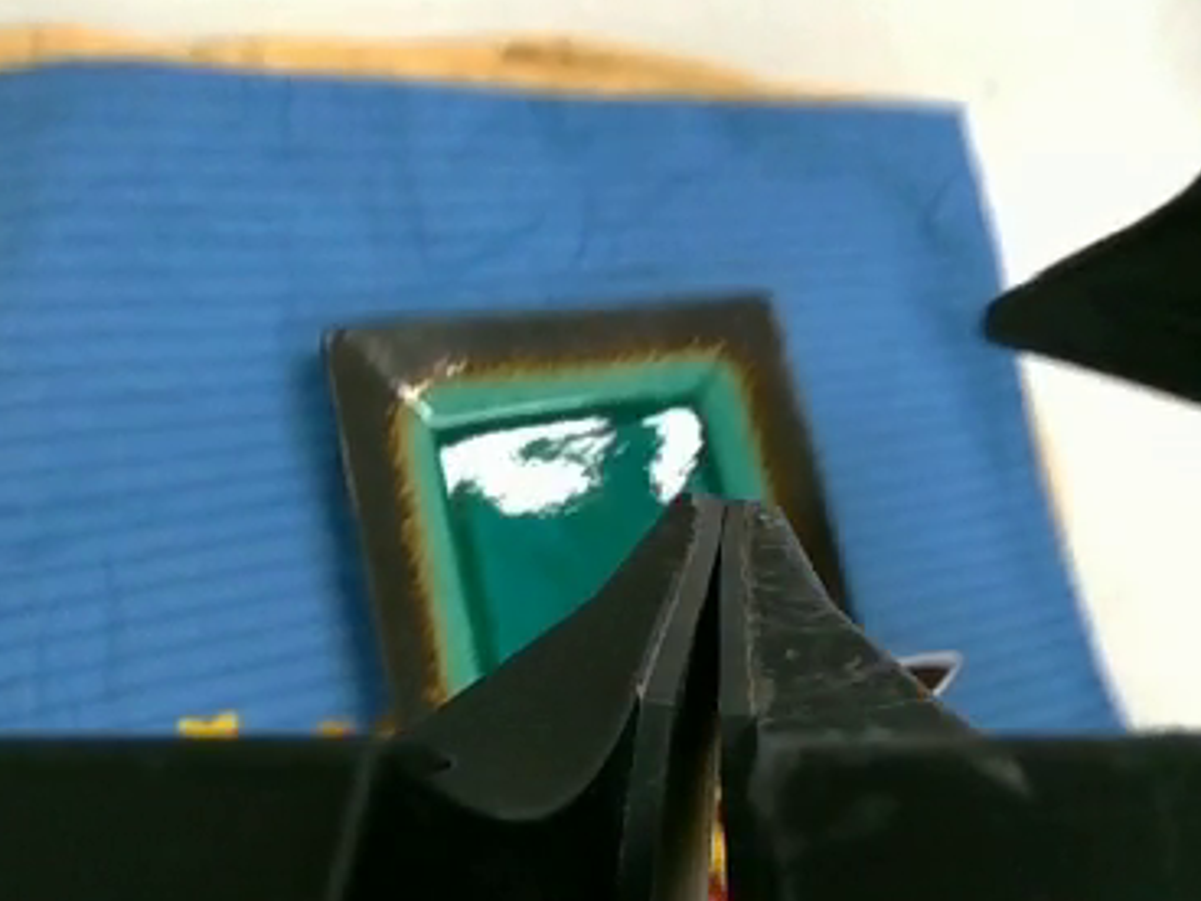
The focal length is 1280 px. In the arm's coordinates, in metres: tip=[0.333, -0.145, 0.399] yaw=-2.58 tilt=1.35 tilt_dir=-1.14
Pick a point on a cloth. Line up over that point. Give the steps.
Cloth: at (155, 233)
Where the gripper would land: (249, 810)
Offset right in the image ≈ -0.067 m
Offset up in the image ≈ 0.201 m
Image right, in the arm's axes = (cos(yaw), sin(yaw)) = (cos(-2.58), sin(-2.58)) = (-0.846, -0.533)
Image up, in the arm's axes = (-sin(yaw), cos(yaw)) = (0.533, -0.846)
Move = offset right * image right + offset up * image up = -0.067 * (-0.846, -0.533) + 0.201 * (0.533, -0.846) = (0.164, -0.134) m
Target = tip + move = (0.333, -0.145) + (0.164, -0.134) = (0.497, -0.279) m
Distance to move = sqrt(0.164^2 + (-0.134)^2) = 0.212 m
Lined up to begin with (within 0.02 m)? 0.212 >= 0.02, so no
